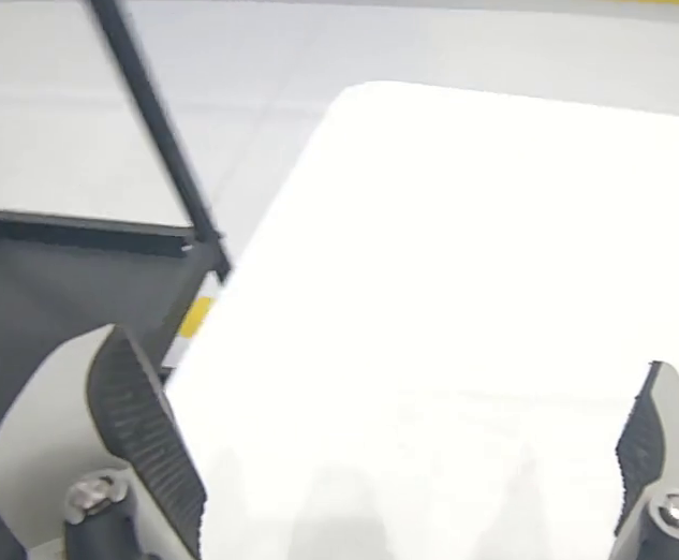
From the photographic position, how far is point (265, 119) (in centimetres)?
145.9

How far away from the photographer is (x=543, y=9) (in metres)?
1.74

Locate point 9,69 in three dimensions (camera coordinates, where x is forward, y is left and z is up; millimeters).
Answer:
(1788, 1062, 675)

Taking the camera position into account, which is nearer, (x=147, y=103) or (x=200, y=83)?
(x=147, y=103)

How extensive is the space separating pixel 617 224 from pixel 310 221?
0.539 ft

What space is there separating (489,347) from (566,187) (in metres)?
0.12

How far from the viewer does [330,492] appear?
7.39 inches

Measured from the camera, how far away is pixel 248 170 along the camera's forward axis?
1323mm

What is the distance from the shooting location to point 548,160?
0.984 feet

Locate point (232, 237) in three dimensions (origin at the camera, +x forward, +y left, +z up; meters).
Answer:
(1.177, 0.234, 0.092)

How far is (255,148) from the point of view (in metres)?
1.38

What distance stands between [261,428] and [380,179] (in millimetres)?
163

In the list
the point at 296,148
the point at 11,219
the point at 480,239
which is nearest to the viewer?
the point at 480,239

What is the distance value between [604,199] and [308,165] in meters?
0.17

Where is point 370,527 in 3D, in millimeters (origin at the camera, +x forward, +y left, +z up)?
(177, -11, -90)

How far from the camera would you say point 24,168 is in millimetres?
1423

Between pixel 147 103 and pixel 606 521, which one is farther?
pixel 147 103

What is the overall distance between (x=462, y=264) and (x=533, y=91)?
1380 millimetres

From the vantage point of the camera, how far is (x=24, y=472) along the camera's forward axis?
78mm

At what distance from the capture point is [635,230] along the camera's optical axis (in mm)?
257

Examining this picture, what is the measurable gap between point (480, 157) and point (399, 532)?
0.729 ft

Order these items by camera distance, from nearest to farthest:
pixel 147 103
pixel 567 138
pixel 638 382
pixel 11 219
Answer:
pixel 638 382
pixel 567 138
pixel 147 103
pixel 11 219

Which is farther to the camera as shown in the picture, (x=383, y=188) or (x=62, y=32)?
(x=62, y=32)
